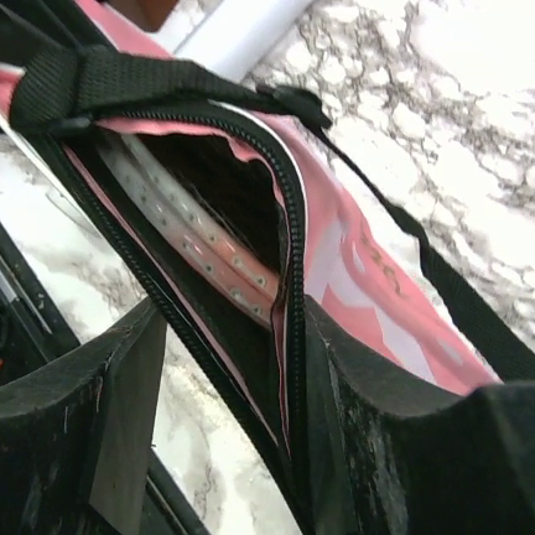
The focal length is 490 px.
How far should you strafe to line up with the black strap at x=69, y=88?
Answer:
Maybe 1.6 in left.
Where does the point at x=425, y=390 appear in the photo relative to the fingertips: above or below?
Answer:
The point at x=425, y=390 appears below the fingertips in the photo.
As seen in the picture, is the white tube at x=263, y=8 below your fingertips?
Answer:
No.
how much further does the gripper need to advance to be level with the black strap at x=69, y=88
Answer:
It's 1.3 in.
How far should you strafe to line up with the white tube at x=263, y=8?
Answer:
Should be 0.9 in right.
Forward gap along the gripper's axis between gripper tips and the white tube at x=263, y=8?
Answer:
15.2 in in the pointing direction.
